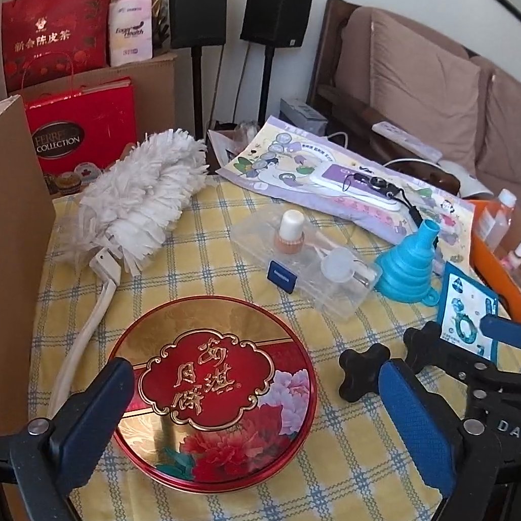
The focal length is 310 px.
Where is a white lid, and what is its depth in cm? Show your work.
Position in the image: (291, 227)
Opposite edges: (288, 242), (295, 209)
Size in the image = sqrt((295 - 288)**2 + (242 - 209)**2) = 34 px
True size ~ 2.6 cm
Distance = focal length * true size / size in the image = 310 * 2.6 / 34 = 23.7 cm
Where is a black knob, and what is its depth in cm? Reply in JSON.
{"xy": [361, 368], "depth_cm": 18.8}
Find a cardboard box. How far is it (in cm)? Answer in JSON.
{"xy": [153, 76], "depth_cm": 54.0}
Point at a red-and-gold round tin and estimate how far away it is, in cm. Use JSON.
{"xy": [221, 410], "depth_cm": 13.7}
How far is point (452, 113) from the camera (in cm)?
82.0
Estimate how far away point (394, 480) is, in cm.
15.5
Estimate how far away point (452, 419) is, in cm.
6.7
